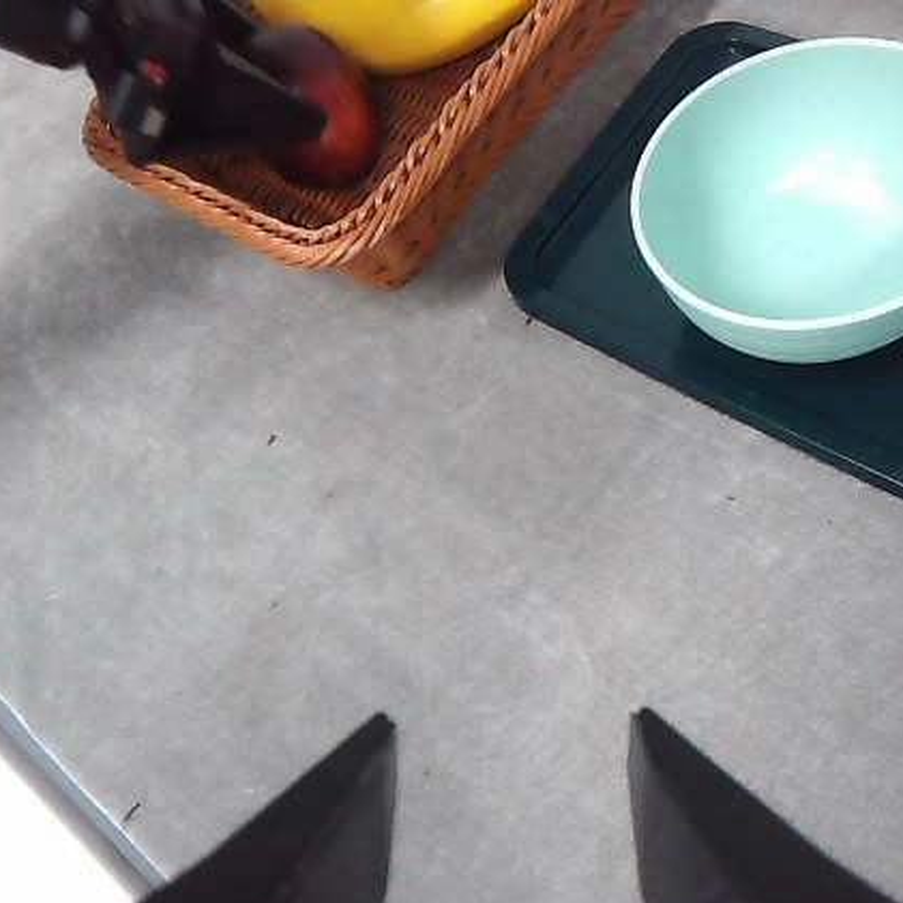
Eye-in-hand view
In the plane at right angles to the fingers, the tool must move to align with the teal bowl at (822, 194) by 12.0 centimetres to the right and 5.1 centimetres up.
The side of the gripper that the red fruit is on is the left.
The approach-axis offset between the TCP and the teal bowl is 28.5 centimetres.
